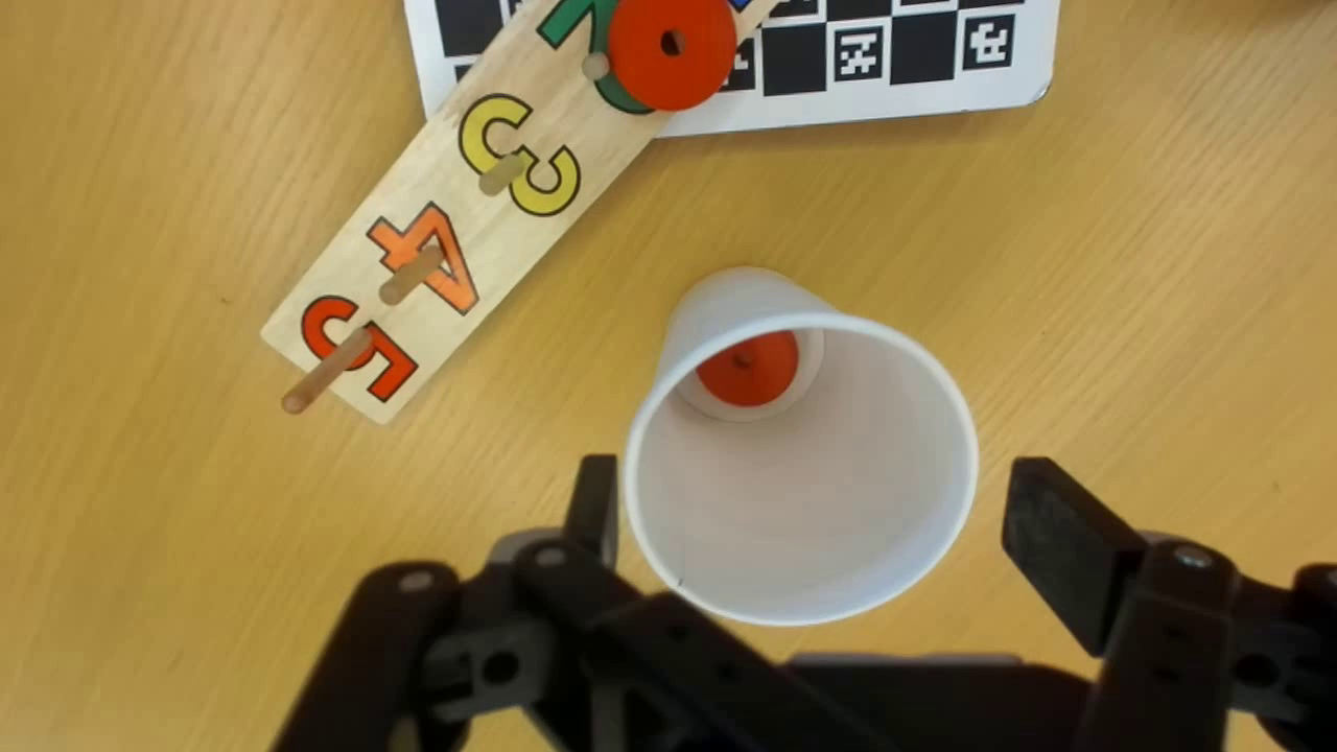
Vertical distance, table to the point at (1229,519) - 0 mm
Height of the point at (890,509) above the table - 92 mm
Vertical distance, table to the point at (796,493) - 59 mm
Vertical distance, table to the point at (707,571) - 92 mm
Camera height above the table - 273 mm
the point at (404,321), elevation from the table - 16 mm
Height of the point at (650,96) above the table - 33 mm
